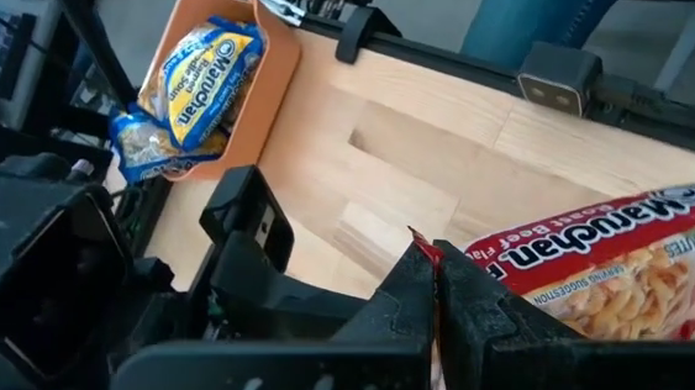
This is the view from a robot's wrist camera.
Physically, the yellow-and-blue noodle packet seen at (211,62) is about 0.132 m in length.
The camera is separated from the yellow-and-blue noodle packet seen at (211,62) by 0.397 m.
